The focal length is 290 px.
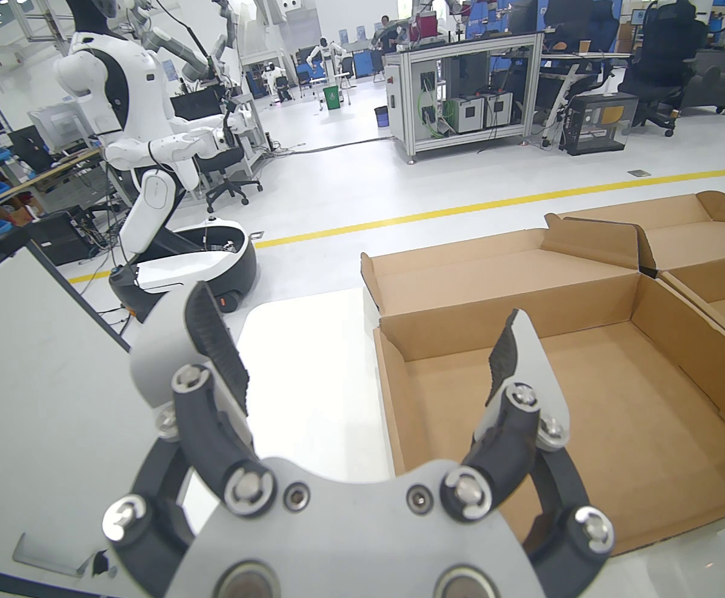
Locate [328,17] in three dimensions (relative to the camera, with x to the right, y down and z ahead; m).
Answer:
(-0.612, -5.044, 4.875)

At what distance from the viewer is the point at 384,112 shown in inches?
153.89

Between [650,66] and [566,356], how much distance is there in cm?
385.9

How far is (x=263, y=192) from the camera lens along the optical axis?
2.877m

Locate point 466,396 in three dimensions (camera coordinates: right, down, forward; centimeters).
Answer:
(11.0, 10.4, 30.9)

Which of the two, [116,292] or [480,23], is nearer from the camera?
[116,292]

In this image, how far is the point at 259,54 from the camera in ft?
16.119

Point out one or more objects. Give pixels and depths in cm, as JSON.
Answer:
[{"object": "box", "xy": [584, 409], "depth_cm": 27.8}]

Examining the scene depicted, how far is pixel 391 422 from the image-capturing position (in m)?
0.236

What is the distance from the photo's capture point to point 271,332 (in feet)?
1.456

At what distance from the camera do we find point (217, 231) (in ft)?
5.371

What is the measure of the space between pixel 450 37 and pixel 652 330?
314.7cm

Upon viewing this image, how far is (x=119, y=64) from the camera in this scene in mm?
955

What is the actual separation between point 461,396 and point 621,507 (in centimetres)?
15.2

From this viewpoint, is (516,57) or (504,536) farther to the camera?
(516,57)

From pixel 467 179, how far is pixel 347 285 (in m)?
1.483

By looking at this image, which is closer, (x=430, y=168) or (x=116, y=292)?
(x=116, y=292)

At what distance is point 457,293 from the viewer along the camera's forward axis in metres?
0.360
